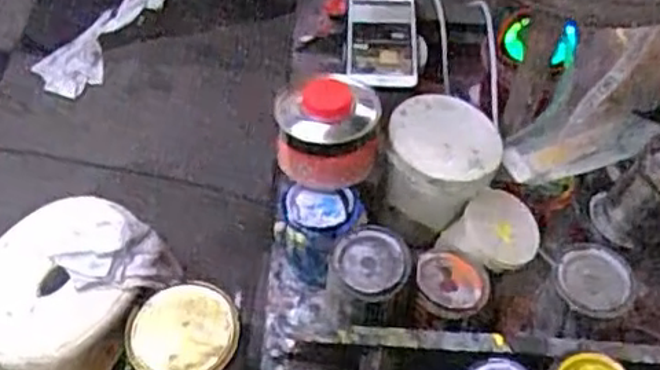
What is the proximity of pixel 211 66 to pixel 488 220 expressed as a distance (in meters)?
1.110

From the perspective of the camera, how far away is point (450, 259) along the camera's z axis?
31.47 inches

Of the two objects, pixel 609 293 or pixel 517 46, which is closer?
pixel 609 293

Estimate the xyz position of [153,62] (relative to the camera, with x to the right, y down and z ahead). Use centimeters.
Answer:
(-38.8, -26.9, 182.7)

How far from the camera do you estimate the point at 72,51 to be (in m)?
1.845

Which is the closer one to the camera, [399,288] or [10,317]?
[399,288]

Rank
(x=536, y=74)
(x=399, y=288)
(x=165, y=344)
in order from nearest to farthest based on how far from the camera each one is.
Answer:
(x=399, y=288) → (x=536, y=74) → (x=165, y=344)

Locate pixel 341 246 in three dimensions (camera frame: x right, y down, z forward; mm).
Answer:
(11, 57, 772)

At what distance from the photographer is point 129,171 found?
1721 mm

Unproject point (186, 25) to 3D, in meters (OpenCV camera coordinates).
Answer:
(-0.327, -0.364, 1.889)

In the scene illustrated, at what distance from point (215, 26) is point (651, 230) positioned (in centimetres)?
124.7

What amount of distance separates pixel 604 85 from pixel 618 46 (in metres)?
0.053

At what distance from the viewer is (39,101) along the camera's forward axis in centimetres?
180.2

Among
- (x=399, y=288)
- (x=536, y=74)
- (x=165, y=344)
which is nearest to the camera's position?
(x=399, y=288)

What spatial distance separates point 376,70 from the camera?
0.908 meters

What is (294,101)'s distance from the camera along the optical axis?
803mm

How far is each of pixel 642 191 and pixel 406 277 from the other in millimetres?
248

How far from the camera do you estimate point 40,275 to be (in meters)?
1.240

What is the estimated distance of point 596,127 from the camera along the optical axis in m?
0.900

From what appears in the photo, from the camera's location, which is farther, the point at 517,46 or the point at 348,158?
the point at 517,46

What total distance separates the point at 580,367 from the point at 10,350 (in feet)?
2.613

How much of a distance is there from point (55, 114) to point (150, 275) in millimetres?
697

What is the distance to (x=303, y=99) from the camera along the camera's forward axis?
2.639ft
